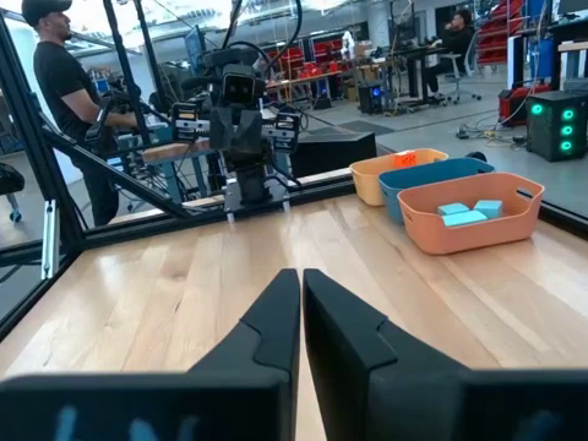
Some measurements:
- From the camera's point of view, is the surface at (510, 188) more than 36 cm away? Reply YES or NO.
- YES.
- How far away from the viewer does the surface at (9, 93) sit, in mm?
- 615 mm.
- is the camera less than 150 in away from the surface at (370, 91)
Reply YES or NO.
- NO.
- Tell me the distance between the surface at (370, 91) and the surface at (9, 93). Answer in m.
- 5.529 m.
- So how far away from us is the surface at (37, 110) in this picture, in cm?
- 63.7 cm.
